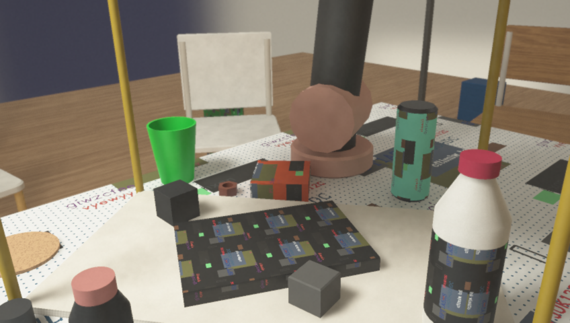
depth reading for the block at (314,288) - 42.8 centimeters
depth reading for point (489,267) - 36.9 centimeters
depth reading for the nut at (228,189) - 68.4 centimeters
